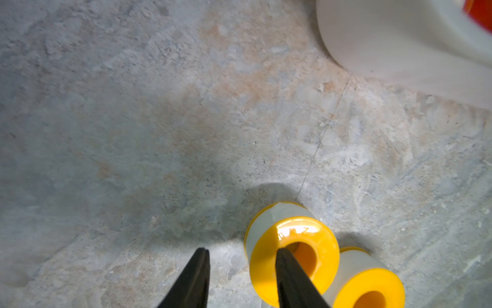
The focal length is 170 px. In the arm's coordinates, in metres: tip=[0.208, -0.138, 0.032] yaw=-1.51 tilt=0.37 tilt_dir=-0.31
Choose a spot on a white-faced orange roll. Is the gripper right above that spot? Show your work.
White-faced orange roll: pixel (284, 225)
Spot straight below the gripper: (240, 241)
Offset right in the picture ≈ 0.022 m
Offset up in the picture ≈ 0.015 m
Picture right, in the arm's axes = (cos(yaw), sin(yaw)) = (cos(-1.51), sin(-1.51)) = (0.061, -0.998)
Picture up, in the arm's axes = (-sin(yaw), cos(yaw)) = (0.998, 0.061)
Move = offset right · picture right + offset up · picture up = 0.022 · (0.061, -0.998) + 0.015 · (0.998, 0.061) = (0.016, -0.021) m
Target = tip + move = (0.208, -0.138) + (0.016, -0.021) = (0.224, -0.159) m
Length of the move = √(0.016² + (-0.021)²) = 0.026 m
Lined up (within 0.02 m)? 0.026 ≥ 0.02, so no
